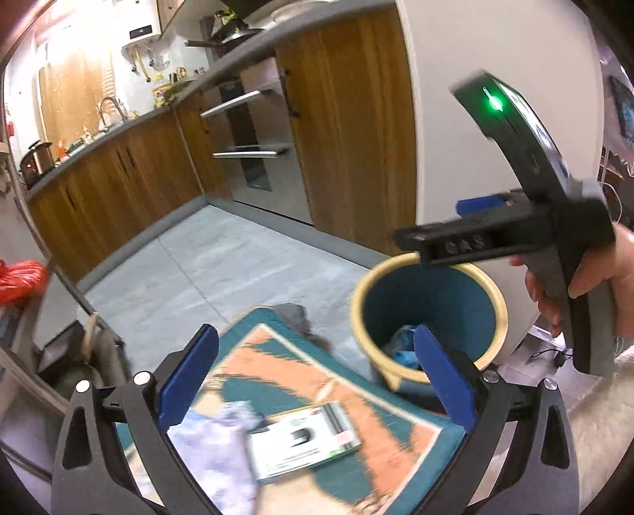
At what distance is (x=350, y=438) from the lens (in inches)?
9.02

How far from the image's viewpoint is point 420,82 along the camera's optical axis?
0.877 ft

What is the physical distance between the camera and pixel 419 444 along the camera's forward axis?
21.2cm

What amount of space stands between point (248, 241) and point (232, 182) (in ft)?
1.042

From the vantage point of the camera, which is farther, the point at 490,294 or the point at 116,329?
the point at 116,329

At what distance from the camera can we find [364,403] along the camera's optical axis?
10.83 inches

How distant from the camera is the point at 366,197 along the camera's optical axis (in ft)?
2.069

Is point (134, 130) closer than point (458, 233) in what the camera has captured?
No

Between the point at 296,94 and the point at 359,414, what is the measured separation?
72.6cm

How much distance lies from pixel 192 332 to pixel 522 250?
0.860 m

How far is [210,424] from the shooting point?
237 millimetres

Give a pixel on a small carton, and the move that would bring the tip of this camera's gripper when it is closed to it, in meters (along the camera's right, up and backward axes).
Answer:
[305,440], offset (-0.011, -0.180, -0.103)

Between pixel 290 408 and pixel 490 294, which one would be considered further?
pixel 490 294

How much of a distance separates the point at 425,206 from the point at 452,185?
7.0 centimetres

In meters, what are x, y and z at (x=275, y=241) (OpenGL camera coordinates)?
(-0.168, 0.081, -1.061)

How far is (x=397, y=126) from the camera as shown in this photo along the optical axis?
1.462 feet

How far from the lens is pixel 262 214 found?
1107 mm

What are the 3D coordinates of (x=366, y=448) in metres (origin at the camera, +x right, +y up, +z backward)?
(0.064, -0.230, -0.227)
